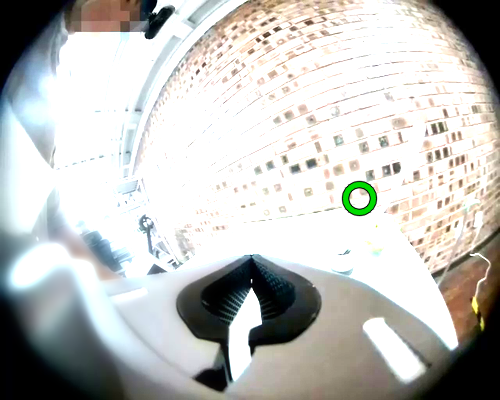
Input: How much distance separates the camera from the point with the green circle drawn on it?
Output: roughly 40.8 cm
